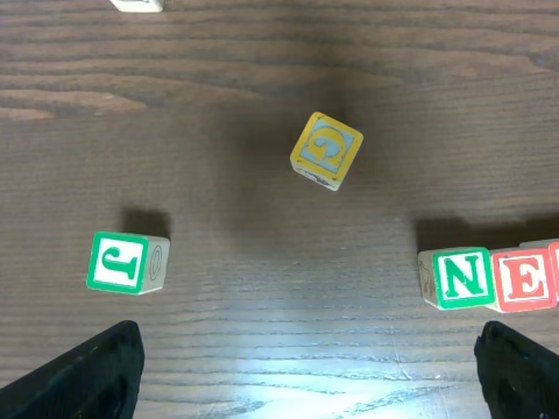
Question: Which direction, right or left, is a sideways-moving arm going if it passes over the pale-sided cube at (129, 255) before the yellow-faced cube at (328, 144)?
[A] right
[B] left
Answer: [A]

Question: To line the pale-sided cube at (129, 255) up vertically with the yellow-faced cube at (328, 144) in the picture, must the pale-sided cube at (129, 255) slide to the left?
[A] no
[B] yes
Answer: [A]

